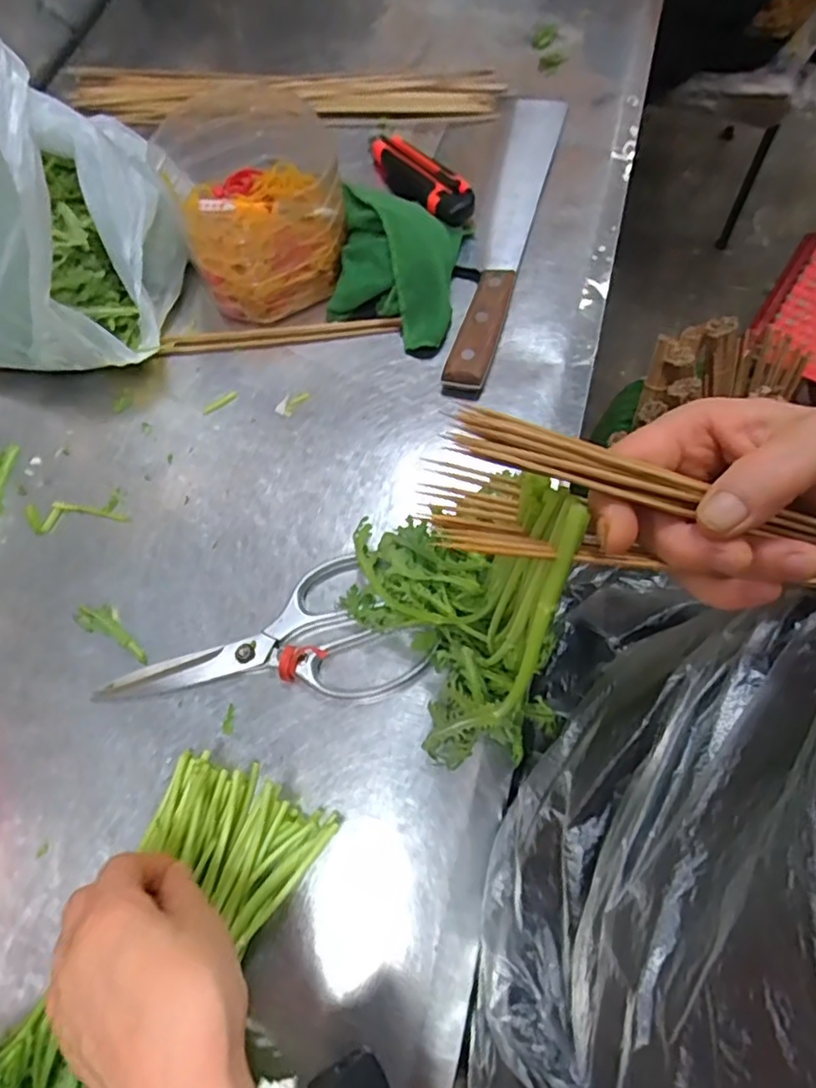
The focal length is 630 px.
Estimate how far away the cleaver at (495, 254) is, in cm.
54.4
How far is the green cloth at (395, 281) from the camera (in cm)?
51.0
